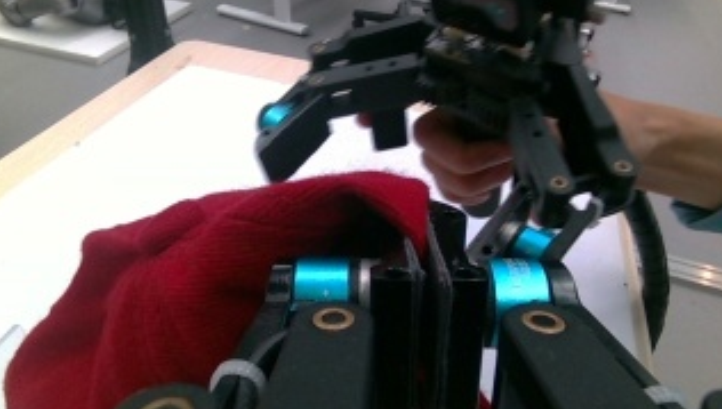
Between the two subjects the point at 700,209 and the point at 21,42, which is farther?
the point at 21,42

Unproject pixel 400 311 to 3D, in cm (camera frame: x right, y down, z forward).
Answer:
(0.7, 1.8, 8.1)

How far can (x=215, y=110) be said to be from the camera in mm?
541

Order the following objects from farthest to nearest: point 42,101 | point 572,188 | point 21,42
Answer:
1. point 21,42
2. point 42,101
3. point 572,188

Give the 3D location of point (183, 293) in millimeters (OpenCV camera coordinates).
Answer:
(-35, 18, 98)

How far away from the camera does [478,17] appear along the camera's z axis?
19.3 centimetres

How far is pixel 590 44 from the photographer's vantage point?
2474mm

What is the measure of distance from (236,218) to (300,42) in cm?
232.2

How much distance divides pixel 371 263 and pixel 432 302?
0.012 metres

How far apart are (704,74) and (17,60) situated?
3.001 metres

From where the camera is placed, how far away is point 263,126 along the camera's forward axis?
0.690 feet

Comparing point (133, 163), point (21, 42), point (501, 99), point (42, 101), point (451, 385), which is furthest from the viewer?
point (21, 42)

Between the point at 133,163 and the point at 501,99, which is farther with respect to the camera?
the point at 133,163

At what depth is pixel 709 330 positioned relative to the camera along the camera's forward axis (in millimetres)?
1209

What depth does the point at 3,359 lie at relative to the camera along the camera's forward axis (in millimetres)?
238

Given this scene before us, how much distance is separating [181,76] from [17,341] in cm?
41.7

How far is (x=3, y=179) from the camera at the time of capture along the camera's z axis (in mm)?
456

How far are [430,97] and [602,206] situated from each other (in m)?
0.083

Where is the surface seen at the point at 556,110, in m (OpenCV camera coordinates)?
(0.077, -0.037, 0.196)

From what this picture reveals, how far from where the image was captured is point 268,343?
0.071 m

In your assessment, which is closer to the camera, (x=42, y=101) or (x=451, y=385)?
(x=451, y=385)

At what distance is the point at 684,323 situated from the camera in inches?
48.08

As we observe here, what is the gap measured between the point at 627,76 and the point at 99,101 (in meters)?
2.284
